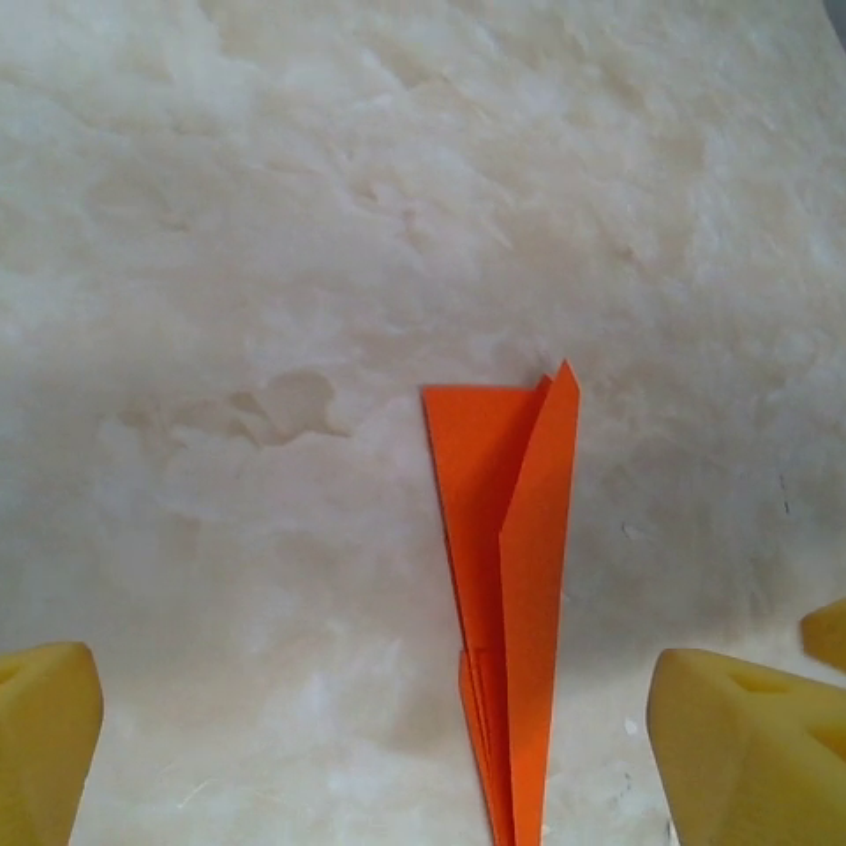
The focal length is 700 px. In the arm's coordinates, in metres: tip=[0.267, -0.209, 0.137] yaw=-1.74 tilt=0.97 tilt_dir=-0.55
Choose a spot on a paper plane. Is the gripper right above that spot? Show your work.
Paper plane: pixel (508, 566)
Going straight down, the gripper lands at: (165, 706)
Gap right in the image ≈ 0.108 m
Gap up in the image ≈ 0.047 m
Image right, in the arm's axes = (cos(yaw), sin(yaw)) = (cos(-1.74), sin(-1.74)) = (-0.168, -0.986)
Image up, in the arm's axes = (-sin(yaw), cos(yaw)) = (0.986, -0.168)
Move = gap right × image right + gap up × image up = 0.108 × (-0.168, -0.986) + 0.047 × (0.986, -0.168) = (0.028, -0.114) m
Goal = tip + move = (0.267, -0.209) + (0.028, -0.114) = (0.295, -0.323) m
Length of the move = √(0.028² + (-0.114)²) = 0.117 m
Lined up (within 0.02 m)? 0.117 ≥ 0.02, so no
